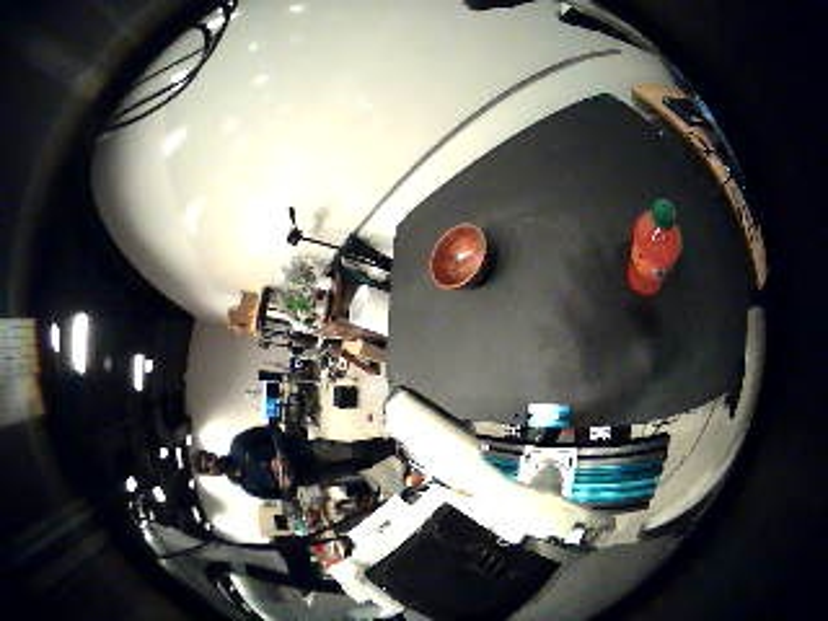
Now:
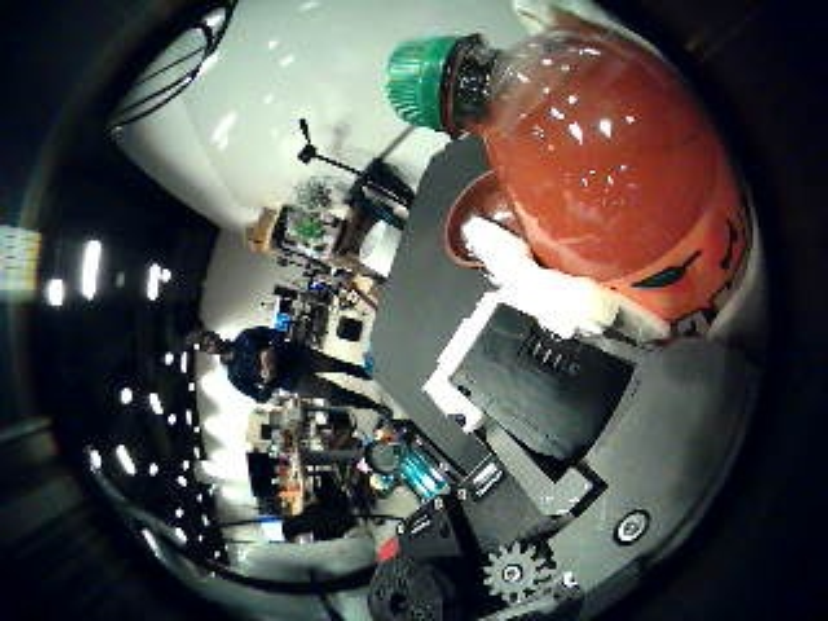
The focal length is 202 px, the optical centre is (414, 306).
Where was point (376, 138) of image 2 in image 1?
[350, 218]
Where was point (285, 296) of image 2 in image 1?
[272, 379]
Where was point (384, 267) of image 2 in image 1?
[378, 320]
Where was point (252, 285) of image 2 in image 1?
[235, 374]
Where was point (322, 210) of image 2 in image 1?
[307, 285]
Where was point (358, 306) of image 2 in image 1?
[349, 373]
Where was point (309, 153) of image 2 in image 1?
[296, 236]
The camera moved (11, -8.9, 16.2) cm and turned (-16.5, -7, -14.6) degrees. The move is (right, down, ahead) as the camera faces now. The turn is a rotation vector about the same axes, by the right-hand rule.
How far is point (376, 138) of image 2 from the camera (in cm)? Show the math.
Same point in image 1: (350, 218)
Lens distortion: too large to triangulate
Depth by eye ≈ 75.1 cm
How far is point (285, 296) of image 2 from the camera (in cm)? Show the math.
Same point in image 1: (272, 379)
Lens distortion: too large to triangulate
Depth by eye ≈ 434.5 cm
